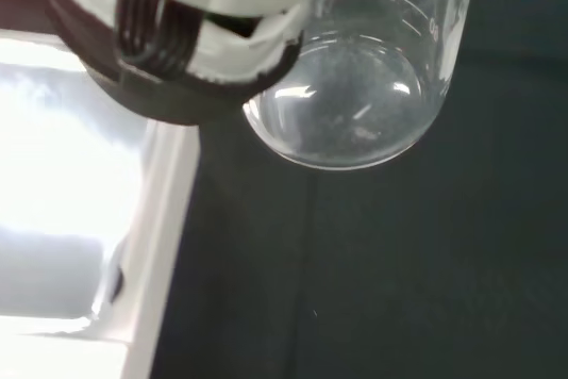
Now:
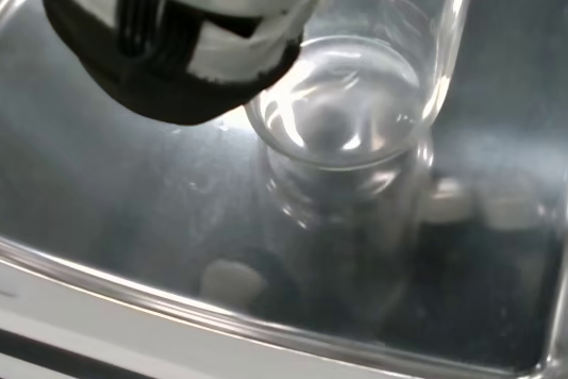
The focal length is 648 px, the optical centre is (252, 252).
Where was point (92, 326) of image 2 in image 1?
out of view
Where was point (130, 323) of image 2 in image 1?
out of view
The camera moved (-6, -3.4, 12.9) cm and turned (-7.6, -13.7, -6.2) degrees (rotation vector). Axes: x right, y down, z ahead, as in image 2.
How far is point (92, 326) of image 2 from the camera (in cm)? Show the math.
Same point in image 1: out of view, so can't triangulate
Estimated depth ≈ 16.6 cm
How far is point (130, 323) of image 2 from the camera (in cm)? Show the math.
Same point in image 1: out of view, so can't triangulate
Estimated depth ≈ 16.4 cm
